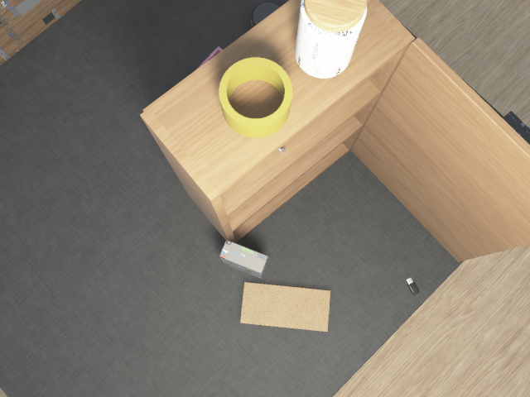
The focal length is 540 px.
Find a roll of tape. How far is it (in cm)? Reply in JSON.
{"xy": [254, 73], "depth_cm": 73.0}
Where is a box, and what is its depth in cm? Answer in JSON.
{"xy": [285, 307], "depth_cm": 118.1}
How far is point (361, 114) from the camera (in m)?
1.06
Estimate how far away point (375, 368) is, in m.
1.79
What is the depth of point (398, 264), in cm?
122.5
